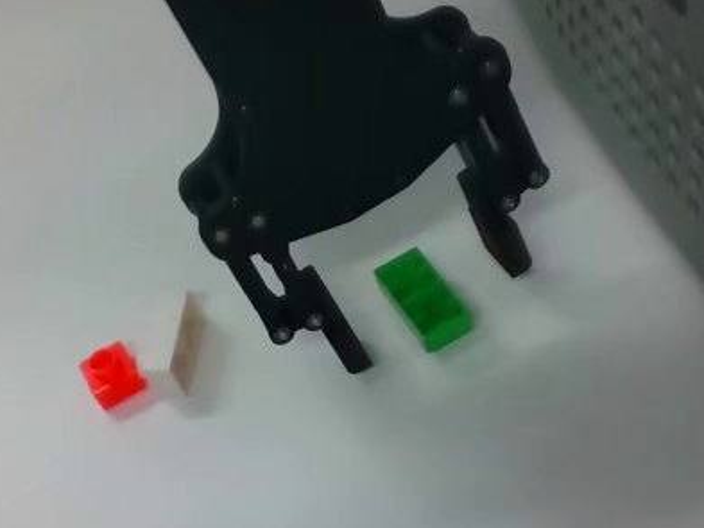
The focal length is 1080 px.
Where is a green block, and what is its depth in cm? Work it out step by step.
Location: (421, 298)
Endpoints: (394, 258), (457, 341)
Size in the image = √((457 − 394)² + (341 − 258)²) = 104 px
True size ≈ 3.2 cm
Distance = focal length × true size ÷ size in the image = 1080 × 3.2 ÷ 104 = 33.2 cm
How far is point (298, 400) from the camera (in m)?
0.32
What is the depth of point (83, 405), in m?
0.35
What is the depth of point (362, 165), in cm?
25.0
